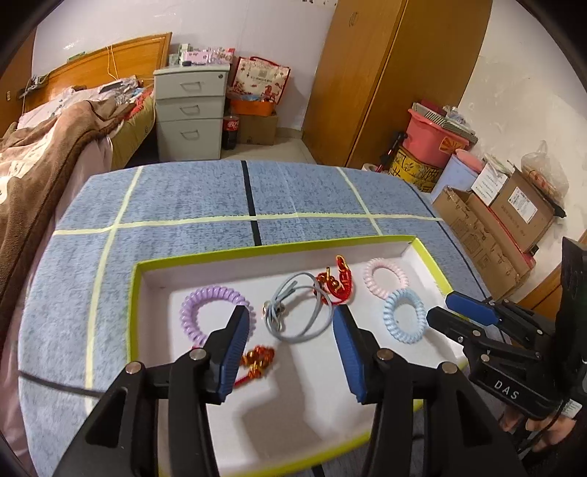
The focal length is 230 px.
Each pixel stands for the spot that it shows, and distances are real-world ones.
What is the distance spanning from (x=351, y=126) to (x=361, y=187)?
809mm

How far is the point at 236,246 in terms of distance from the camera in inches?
8.17

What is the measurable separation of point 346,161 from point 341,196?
84.8 centimetres

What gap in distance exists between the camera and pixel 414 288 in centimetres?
21.9

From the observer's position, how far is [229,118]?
3.805ft

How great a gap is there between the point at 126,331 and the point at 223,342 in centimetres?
11.1

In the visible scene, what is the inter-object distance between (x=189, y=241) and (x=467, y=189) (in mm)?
1027

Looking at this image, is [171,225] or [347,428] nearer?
[347,428]

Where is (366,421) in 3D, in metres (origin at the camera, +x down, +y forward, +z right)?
(0.125, 0.126, 0.057)

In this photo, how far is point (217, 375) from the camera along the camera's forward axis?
6.8 centimetres

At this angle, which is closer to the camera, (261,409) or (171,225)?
(261,409)

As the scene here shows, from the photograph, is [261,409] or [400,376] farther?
[261,409]

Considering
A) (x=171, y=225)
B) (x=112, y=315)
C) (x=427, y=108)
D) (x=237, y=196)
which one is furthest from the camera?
(x=427, y=108)

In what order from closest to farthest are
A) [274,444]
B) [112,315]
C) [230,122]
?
[274,444]
[112,315]
[230,122]

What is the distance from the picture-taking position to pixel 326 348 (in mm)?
160

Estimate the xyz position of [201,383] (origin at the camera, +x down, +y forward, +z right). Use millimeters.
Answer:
(45, 64, -30)

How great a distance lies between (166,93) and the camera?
2.595 ft

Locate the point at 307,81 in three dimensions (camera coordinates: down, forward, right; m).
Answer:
(-1.246, 1.291, 0.128)

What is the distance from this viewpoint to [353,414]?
0.128 metres

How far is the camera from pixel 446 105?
2.503 feet

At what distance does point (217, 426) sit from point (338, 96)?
1357 millimetres

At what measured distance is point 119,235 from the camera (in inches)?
7.15

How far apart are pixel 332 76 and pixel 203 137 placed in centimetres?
84.4
